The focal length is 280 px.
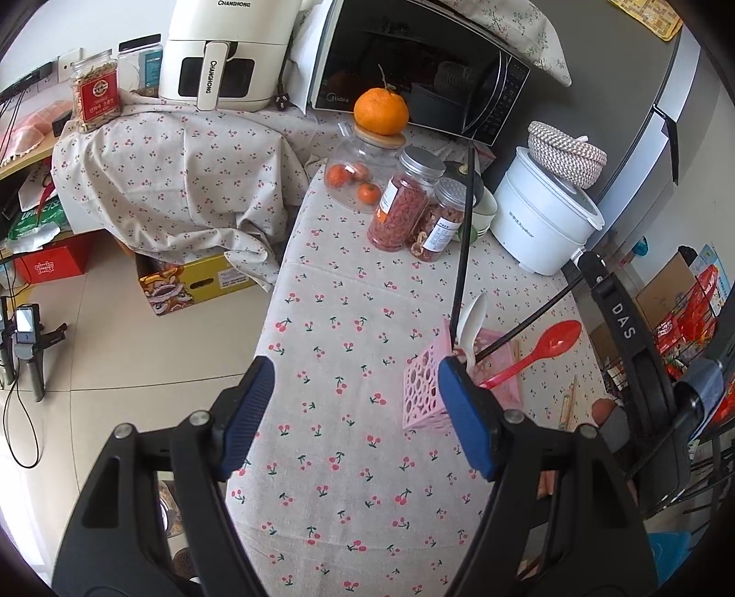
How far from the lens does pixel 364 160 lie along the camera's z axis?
0.401 metres

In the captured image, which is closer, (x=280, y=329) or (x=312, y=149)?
(x=280, y=329)

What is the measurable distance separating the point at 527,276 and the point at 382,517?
48.9cm

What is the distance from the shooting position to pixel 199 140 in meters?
0.370

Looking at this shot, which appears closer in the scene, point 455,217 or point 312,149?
point 455,217

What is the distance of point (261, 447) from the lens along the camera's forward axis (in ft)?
0.697

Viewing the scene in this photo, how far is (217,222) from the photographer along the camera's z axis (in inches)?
20.32

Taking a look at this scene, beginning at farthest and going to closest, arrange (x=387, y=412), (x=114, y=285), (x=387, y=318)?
(x=114, y=285) → (x=387, y=318) → (x=387, y=412)

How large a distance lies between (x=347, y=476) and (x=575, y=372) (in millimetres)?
423

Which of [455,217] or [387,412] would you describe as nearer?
[387,412]

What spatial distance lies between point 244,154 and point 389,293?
0.334 meters

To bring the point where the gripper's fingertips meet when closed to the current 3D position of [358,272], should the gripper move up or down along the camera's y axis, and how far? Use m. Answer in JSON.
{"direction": "up", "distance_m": 0.057}

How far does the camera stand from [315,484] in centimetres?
20.5

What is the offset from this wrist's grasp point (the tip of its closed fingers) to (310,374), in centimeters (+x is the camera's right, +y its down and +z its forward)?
(-4.5, 5.1, 14.2)

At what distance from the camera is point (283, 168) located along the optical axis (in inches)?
19.72

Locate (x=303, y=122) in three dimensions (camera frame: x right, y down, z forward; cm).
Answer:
(-9.4, -30.1, 44.2)

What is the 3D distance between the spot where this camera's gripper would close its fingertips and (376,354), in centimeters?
18.1

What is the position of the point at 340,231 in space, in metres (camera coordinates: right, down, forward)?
(-0.022, -0.084, 0.409)

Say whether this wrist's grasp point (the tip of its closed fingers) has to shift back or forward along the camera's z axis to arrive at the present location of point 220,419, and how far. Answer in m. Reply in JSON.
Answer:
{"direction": "back", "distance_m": 0.058}

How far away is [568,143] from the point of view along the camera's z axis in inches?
13.19

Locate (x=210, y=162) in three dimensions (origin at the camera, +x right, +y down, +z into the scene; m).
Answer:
(-0.246, -0.215, 0.402)

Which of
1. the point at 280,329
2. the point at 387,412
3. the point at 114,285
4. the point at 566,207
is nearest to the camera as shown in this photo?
the point at 387,412

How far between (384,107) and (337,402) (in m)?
0.377

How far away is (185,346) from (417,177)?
1.871 feet

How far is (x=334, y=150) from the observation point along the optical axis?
429 millimetres

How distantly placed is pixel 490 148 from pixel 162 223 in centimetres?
91.3

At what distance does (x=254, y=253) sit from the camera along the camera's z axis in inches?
22.12
